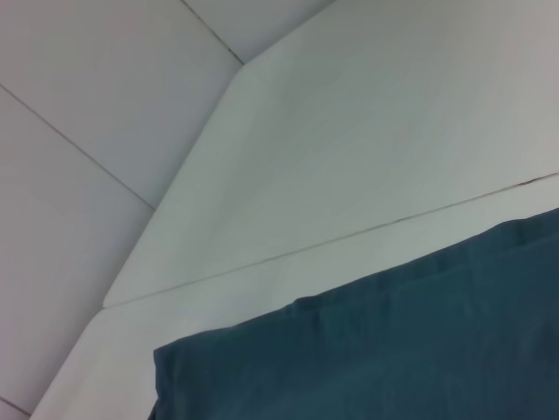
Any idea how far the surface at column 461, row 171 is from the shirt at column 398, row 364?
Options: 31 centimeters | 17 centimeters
17 centimeters
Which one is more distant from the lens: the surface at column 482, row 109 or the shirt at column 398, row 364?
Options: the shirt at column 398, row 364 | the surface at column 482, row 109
the surface at column 482, row 109
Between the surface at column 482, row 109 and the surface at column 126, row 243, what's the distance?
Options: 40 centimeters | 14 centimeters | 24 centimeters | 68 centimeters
68 centimeters
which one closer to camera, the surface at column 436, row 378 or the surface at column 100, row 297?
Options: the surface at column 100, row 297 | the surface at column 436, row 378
the surface at column 436, row 378
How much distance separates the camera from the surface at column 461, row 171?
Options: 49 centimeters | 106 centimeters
49 centimeters
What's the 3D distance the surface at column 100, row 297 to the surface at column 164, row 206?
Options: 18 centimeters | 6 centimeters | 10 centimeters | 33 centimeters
18 centimeters
